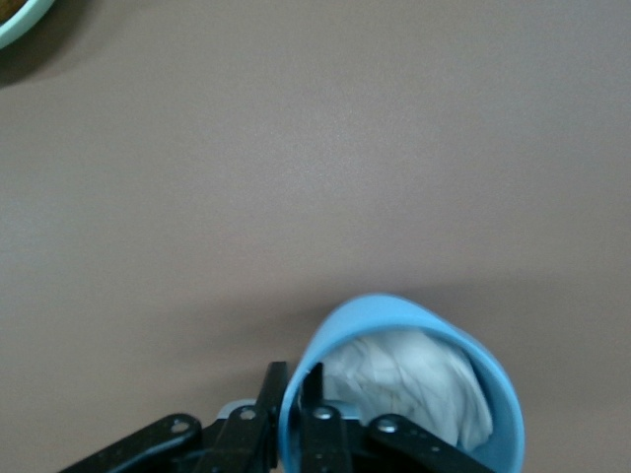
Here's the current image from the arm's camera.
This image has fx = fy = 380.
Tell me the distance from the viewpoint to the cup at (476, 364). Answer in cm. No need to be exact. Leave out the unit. 16
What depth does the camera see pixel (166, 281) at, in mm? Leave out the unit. 229
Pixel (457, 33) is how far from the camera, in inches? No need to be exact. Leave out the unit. 8
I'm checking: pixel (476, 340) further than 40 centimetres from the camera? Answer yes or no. No
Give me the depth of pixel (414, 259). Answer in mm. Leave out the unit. 221
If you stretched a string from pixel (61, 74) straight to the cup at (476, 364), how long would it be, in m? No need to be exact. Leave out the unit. 0.27
